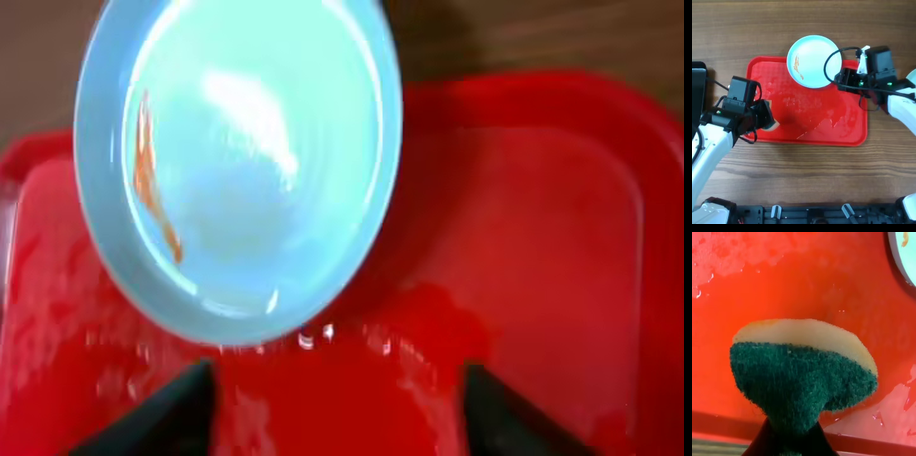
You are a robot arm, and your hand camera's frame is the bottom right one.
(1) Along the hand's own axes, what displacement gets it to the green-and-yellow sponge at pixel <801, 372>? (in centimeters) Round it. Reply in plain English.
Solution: 0 cm right, 3 cm up and 1 cm back in the hand's frame.
